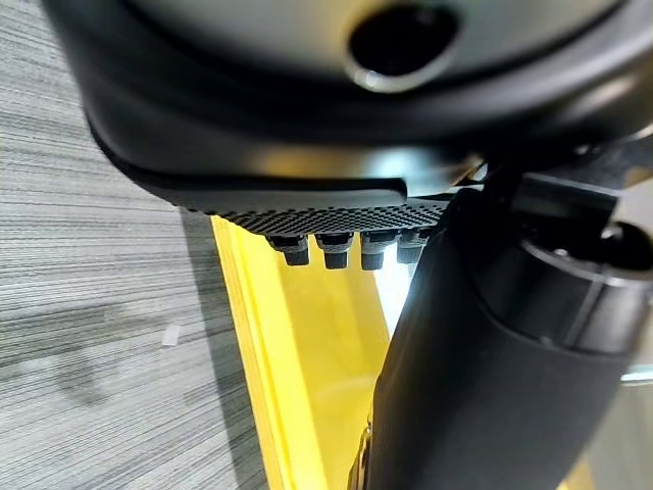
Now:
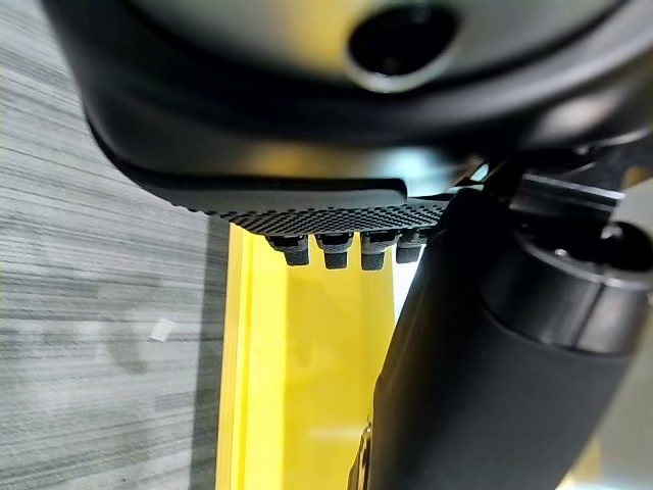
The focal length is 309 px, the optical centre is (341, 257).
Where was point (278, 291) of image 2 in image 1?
[270, 275]
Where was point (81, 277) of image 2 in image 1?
[84, 306]
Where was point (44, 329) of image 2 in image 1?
[64, 360]
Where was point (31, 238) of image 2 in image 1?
[24, 282]
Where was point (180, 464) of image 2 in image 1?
[220, 444]
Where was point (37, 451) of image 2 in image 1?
[92, 466]
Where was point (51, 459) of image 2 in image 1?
[108, 470]
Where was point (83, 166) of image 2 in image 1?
[50, 201]
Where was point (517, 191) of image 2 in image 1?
on the gripper
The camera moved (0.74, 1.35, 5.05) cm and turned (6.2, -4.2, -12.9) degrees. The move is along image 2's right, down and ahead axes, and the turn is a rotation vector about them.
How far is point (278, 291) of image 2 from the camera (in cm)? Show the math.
In image 1: (270, 275)
Lens distortion: small
With the camera's turn undone = (270, 275) rotated by (-6.2, 4.2, 12.9) degrees = (287, 294)
Shift in x = 287 - 278 = 9 px, too small to triangulate
Estimated depth: about 58.0 cm
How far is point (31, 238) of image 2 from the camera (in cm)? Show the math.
In image 1: (24, 282)
Lens distortion: small
With the camera's turn undone = (24, 282) rotated by (-6.2, 4.2, 12.9) degrees = (65, 248)
Shift in x = 65 - 31 = 34 px
Pixels from centre = 65 - 341 = -276 px
Depth = (focal length * move right - pixels from centre * move ahead) / shift = (309 * 0.74 - (-276) * 5.05) / 34 = (228.66 - (-1393.8)) / 34 = 1622.46 / 34 = 47.7 cm
